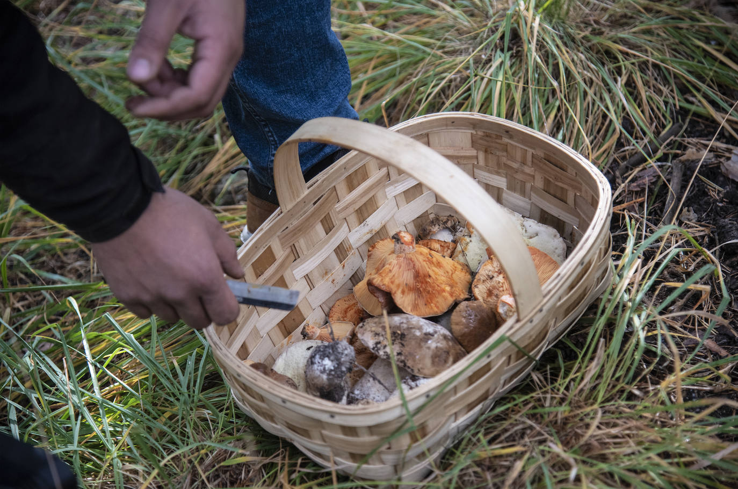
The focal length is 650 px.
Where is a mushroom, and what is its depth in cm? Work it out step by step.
Pixel: (412, 343)
Endpoints: (356, 326), (463, 357)
Span in pixels = √((463 - 356)² + (357 - 326)²) = 111 px
Real span ≈ 10.8 cm
Distance from the camera = focal length × real span / span in pixels = 650 × 10.8 / 111 = 63.2 cm
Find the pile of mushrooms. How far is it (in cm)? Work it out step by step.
Pixel: (416, 308)
Endpoints: (286, 386), (551, 228)
Span in pixels = √((551 - 286)² + (386 - 228)²) = 309 px
Real span ≈ 32.9 cm
Distance from the camera = focal length × real span / span in pixels = 650 × 32.9 / 309 = 69.2 cm
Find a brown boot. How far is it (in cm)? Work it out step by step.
Pixel: (257, 211)
Endpoints: (250, 232), (261, 199)
Span in pixels = √((261 - 250)² + (232 - 199)²) = 35 px
Real span ≈ 4.7 cm
Distance from the camera = focal length × real span / span in pixels = 650 × 4.7 / 35 = 87.3 cm
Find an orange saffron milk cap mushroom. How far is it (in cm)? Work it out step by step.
Pixel: (421, 278)
Endpoints: (385, 264), (468, 295)
Span in pixels = √((468 - 385)² + (295 - 264)²) = 89 px
Real span ≈ 9.4 cm
Distance from the camera = focal length × real span / span in pixels = 650 × 9.4 / 89 = 68.7 cm
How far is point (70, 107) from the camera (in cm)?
50.5
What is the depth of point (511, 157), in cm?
79.8
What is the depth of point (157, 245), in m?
0.519
